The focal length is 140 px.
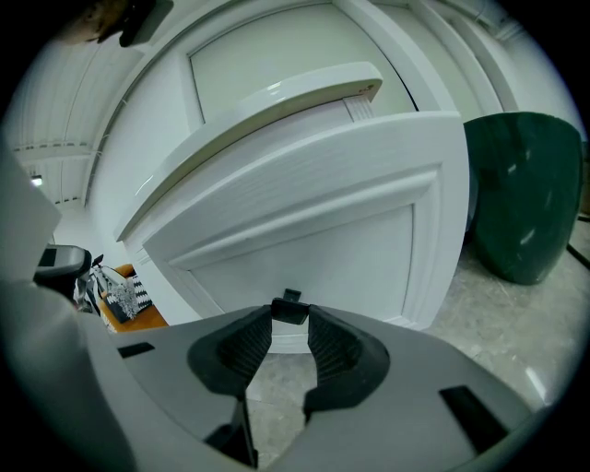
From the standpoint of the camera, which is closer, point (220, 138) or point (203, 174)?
point (220, 138)

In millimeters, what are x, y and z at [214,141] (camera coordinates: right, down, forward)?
(-147, -179, 208)

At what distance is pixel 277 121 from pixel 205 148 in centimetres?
14.7

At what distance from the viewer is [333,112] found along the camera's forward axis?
19.7 cm

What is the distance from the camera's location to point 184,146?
207 millimetres

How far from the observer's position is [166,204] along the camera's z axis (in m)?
0.29

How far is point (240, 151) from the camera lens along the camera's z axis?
23.8 centimetres

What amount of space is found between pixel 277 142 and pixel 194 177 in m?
0.20

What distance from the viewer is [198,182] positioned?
0.873 feet

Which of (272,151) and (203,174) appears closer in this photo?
(272,151)

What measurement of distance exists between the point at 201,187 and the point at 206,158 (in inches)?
2.59

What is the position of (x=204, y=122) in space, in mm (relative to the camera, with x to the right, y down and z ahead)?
(-695, -898, 783)

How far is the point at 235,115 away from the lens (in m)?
0.18

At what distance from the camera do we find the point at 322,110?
0.20 meters

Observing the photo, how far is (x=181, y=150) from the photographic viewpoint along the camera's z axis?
21.1cm

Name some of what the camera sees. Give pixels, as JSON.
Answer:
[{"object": "dark green tub", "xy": [525, 194]}]

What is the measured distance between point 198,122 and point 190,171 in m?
0.96

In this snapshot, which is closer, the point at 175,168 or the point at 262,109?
the point at 262,109
